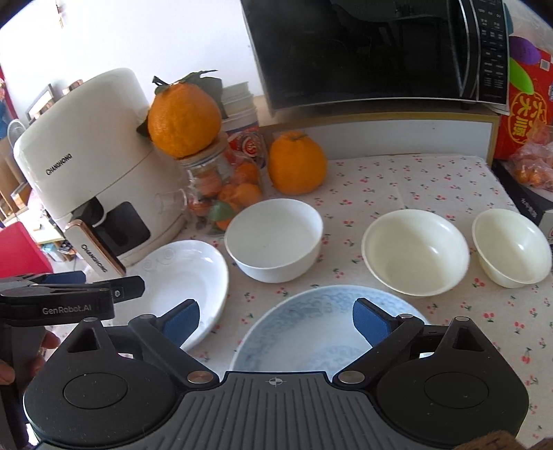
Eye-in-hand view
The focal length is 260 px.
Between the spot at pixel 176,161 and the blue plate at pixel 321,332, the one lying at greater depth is the spot at pixel 176,161.
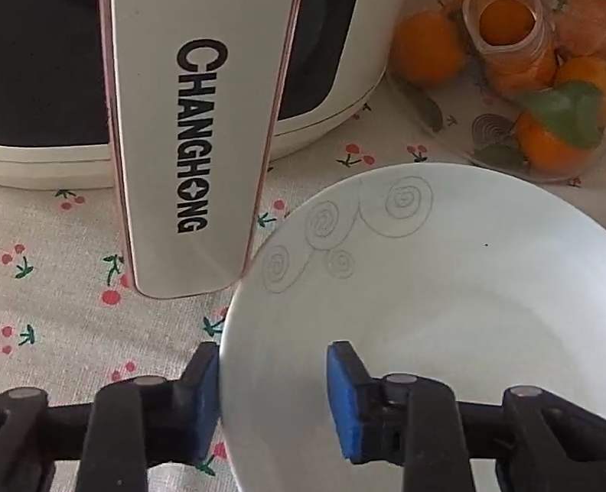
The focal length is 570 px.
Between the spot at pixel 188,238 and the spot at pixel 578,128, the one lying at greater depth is the spot at pixel 578,128.
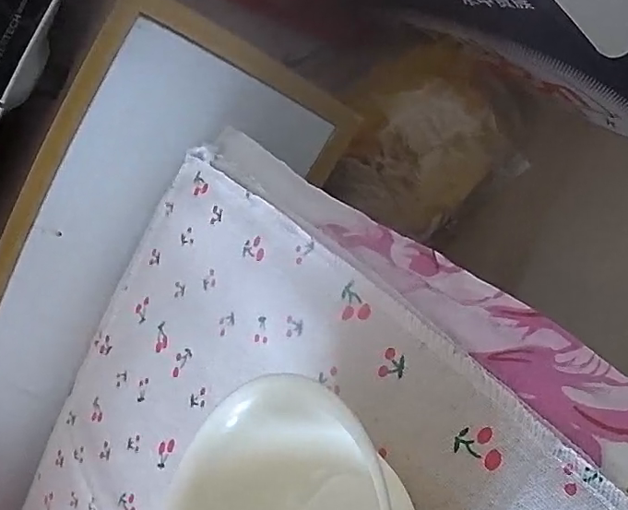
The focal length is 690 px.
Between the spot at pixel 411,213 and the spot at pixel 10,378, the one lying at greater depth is the spot at pixel 411,213.
